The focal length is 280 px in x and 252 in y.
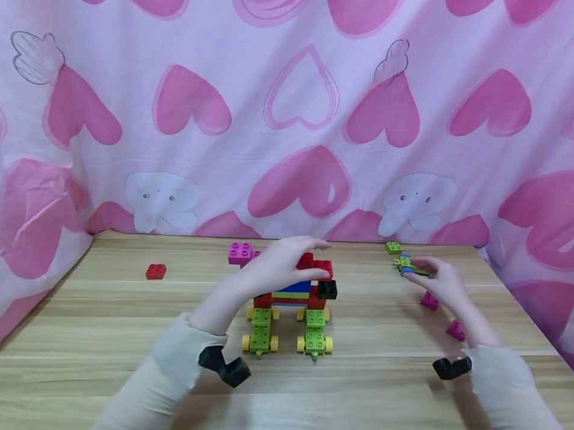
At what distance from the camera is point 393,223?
2.308 feet

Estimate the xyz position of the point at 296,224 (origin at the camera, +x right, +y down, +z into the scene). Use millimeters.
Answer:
(25, 28, 699)

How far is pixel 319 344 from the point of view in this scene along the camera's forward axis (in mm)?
479

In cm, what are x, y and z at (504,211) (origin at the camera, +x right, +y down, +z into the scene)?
(53.9, -1.0, 67.1)

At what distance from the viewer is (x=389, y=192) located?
0.657 m

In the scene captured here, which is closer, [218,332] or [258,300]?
[218,332]

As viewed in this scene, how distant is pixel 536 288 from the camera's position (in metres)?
0.601

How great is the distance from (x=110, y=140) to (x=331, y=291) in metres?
0.538

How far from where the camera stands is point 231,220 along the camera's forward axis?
70.0 cm

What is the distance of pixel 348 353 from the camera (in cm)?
49.7

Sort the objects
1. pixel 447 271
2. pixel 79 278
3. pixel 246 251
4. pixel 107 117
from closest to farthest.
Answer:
pixel 246 251 → pixel 447 271 → pixel 107 117 → pixel 79 278

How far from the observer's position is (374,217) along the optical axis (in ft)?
2.260

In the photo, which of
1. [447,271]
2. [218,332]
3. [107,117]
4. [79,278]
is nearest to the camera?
[218,332]

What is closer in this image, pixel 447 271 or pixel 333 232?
pixel 447 271

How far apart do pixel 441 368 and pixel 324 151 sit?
0.474 metres

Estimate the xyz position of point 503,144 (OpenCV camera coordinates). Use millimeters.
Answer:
(461, -167, 575)

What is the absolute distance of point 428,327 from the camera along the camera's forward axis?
54.6cm

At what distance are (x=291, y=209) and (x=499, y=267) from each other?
576 millimetres

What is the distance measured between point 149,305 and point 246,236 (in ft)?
0.881

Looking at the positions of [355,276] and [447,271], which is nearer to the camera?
[447,271]

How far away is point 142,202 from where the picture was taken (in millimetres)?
666

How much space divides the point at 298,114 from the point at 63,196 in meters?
0.485

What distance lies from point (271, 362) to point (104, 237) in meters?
0.533
